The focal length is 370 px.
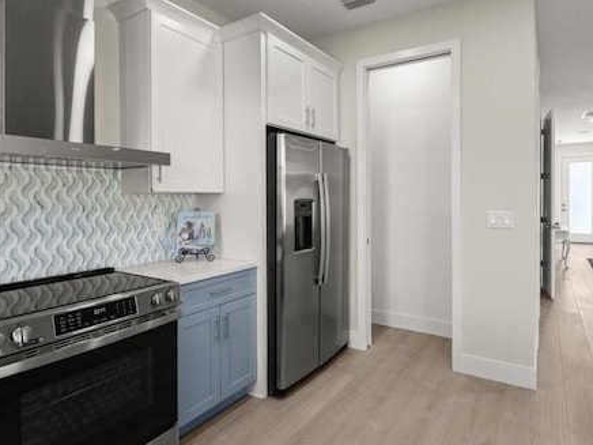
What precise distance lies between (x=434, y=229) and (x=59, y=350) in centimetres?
301

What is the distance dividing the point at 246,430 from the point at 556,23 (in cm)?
398

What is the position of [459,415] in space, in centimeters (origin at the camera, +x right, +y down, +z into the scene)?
(101, 118, 224)

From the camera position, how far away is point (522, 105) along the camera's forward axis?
2.37 m

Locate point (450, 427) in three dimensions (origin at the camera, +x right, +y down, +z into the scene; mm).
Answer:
(907, 1189, 2135)

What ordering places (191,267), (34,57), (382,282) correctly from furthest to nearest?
(382,282), (191,267), (34,57)

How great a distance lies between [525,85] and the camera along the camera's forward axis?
2.35 metres

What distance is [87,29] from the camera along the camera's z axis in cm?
202

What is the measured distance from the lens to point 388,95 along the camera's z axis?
147 inches

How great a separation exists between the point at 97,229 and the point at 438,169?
283cm

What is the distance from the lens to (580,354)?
293 centimetres

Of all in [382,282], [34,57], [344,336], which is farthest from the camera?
[382,282]

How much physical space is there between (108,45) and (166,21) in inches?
15.8

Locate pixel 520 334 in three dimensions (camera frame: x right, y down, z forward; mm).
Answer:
(1574, 781, 2476)

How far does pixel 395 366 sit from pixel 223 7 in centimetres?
315

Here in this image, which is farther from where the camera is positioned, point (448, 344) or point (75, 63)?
point (448, 344)

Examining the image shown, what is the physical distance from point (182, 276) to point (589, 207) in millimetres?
10840

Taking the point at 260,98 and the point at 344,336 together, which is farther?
the point at 344,336

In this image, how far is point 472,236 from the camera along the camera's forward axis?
265cm

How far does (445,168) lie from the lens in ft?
11.2

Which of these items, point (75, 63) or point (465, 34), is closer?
point (75, 63)

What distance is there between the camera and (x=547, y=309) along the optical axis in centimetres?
414

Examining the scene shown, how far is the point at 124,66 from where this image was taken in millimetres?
2402
